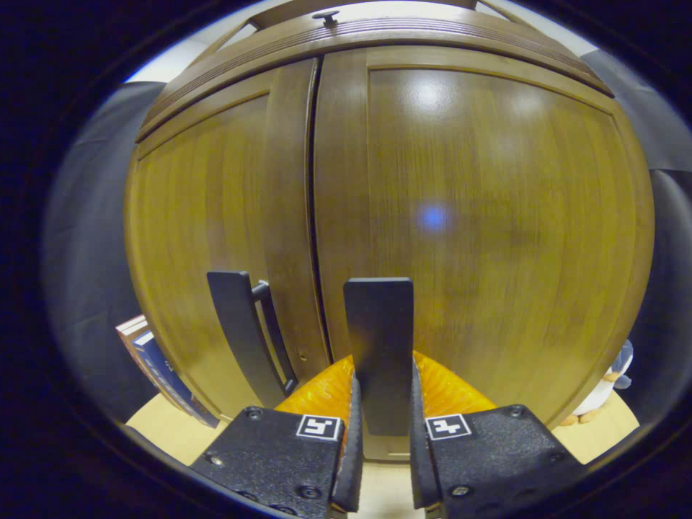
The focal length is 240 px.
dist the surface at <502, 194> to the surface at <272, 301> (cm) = 16.6
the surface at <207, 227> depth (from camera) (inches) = 6.2
